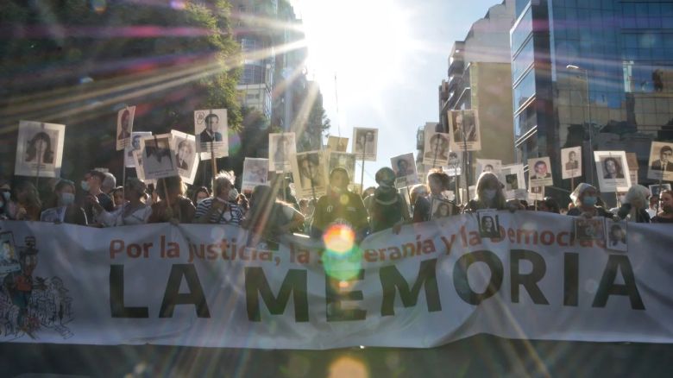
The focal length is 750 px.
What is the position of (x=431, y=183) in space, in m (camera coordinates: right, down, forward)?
(0.98, -0.06, 7.64)

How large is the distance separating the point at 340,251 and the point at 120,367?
2.11m

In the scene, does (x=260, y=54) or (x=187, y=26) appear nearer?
(x=187, y=26)

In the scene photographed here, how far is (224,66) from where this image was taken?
2500 centimetres

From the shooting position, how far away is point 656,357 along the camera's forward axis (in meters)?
6.11

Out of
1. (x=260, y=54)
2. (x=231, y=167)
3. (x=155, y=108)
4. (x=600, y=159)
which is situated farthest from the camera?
(x=260, y=54)

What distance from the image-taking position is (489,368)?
5.95 metres

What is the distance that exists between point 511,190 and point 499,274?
9274 mm

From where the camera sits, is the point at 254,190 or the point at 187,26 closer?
the point at 254,190

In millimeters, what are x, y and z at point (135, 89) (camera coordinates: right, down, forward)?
(-5934, -2948, 22047)

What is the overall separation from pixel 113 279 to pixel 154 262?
0.38m

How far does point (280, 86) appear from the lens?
79312 millimetres

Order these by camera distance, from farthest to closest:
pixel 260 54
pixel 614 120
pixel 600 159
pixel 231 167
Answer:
1. pixel 260 54
2. pixel 614 120
3. pixel 231 167
4. pixel 600 159

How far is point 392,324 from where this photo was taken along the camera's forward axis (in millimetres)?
6367

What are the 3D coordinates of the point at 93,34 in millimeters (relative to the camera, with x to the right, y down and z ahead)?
(-6324, -4032, 19406)

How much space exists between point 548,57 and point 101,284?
45.3 metres

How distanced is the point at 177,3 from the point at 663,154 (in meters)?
16.8

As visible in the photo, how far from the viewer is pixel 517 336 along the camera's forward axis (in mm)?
6172

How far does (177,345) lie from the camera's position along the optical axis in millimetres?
6324

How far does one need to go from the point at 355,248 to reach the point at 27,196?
334 cm

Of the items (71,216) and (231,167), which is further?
(231,167)

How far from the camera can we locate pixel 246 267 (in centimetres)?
654

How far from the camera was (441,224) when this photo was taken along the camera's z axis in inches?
257
